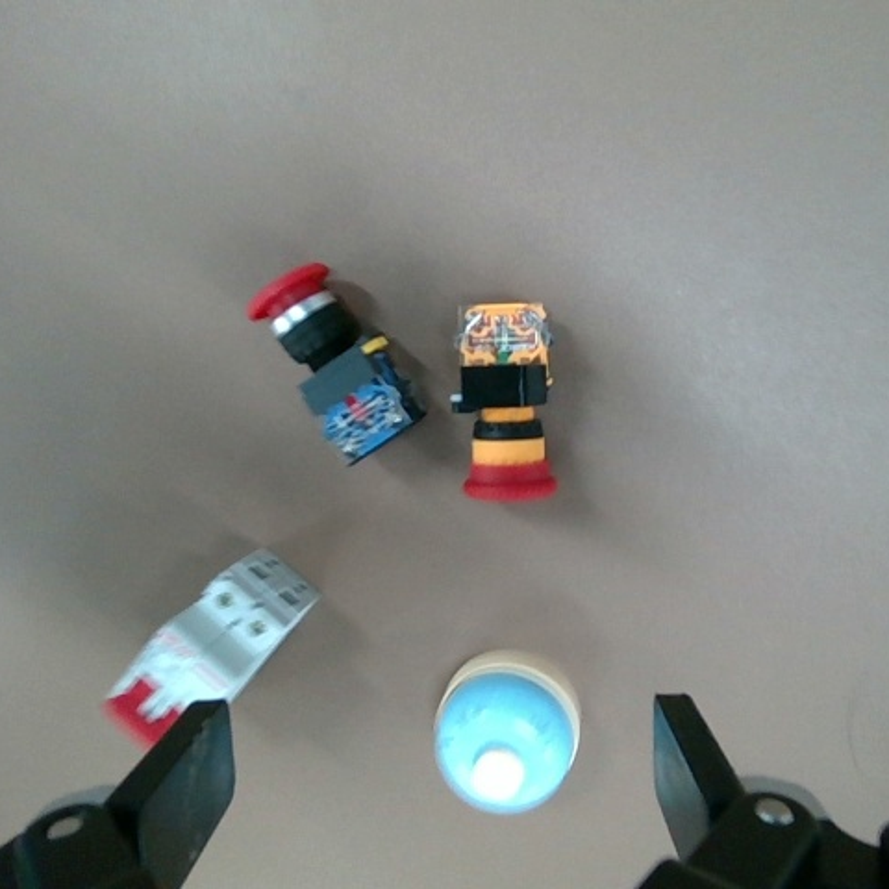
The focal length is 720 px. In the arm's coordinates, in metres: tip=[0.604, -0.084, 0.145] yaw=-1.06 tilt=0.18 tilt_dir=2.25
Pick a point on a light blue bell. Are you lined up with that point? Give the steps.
Light blue bell: at (506, 734)
Spot straight below the gripper: (521, 533)
Gap right in the picture ≈ -0.002 m
Gap up in the picture ≈ -0.076 m
Picture right, in the arm's axes = (cos(yaw), sin(yaw)) = (cos(-1.06), sin(-1.06)) = (0.489, -0.872)
Picture up, in the arm's axes = (-sin(yaw), cos(yaw)) = (0.872, 0.489)
Move = gap right * picture right + gap up * picture up = -0.002 * (0.489, -0.872) + (-0.076) * (0.872, 0.489) = (-0.067, -0.035) m
Target = tip + move = (0.604, -0.084) + (-0.067, -0.035) = (0.537, -0.119) m
Distance to move = sqrt((-0.067)^2 + (-0.035)^2) = 0.076 m
Lined up (within 0.02 m)? 0.076 >= 0.02, so no
